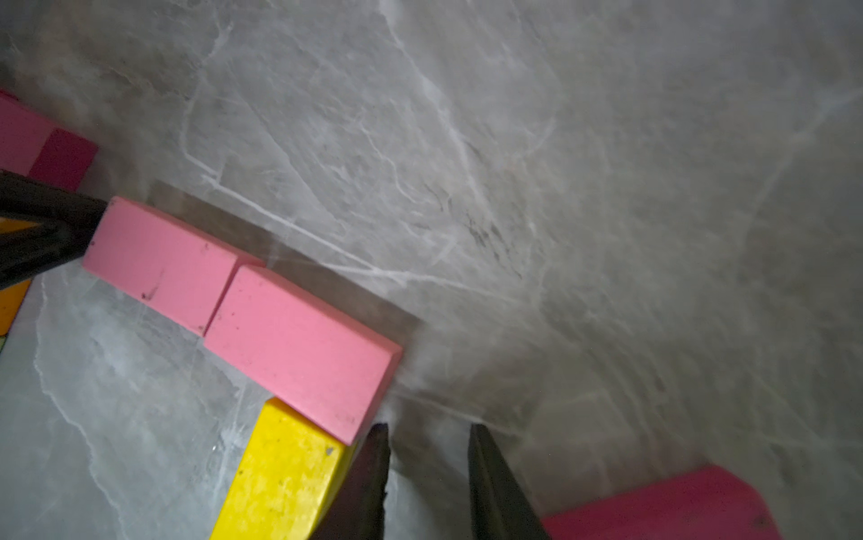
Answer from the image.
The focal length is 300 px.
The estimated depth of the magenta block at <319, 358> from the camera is 9 cm.
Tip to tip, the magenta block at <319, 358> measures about 6 cm.
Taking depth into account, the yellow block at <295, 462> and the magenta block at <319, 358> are 3 cm apart.
